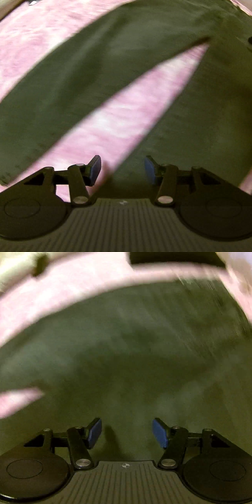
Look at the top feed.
Q: What is the depth value of the olive-green garment near [91, 81]? Use meters.
A: 0.217 m
Q: What distance is the pink mottled bedcover near [19, 50] from the camera at? Use meters.
A: 0.247 m
Q: Between pixel [139, 187] and pixel [114, 59], how much farther out is the latter? Use meters.
A: 0.050 m
